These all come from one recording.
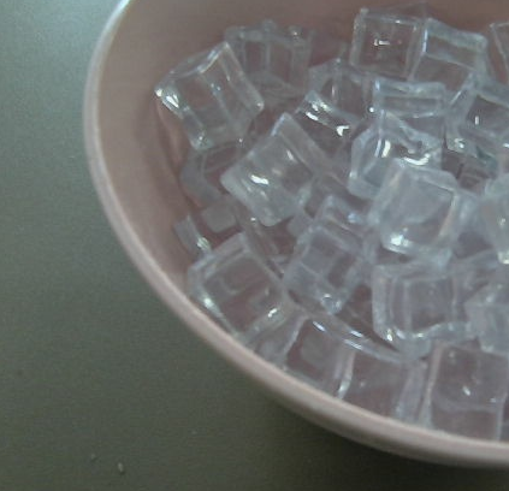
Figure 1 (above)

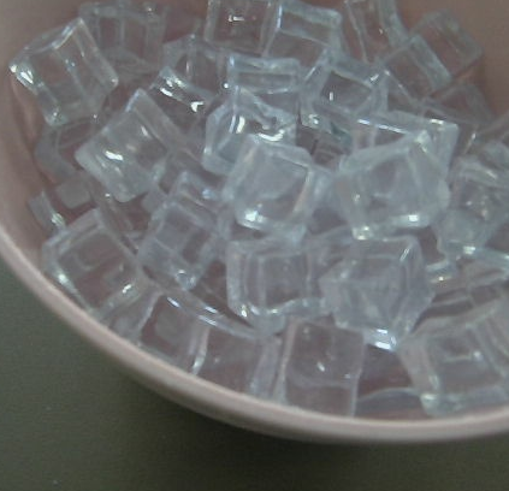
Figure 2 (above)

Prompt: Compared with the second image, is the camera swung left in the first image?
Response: yes

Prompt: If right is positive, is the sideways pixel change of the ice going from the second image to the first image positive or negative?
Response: positive

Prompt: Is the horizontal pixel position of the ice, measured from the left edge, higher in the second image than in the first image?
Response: no

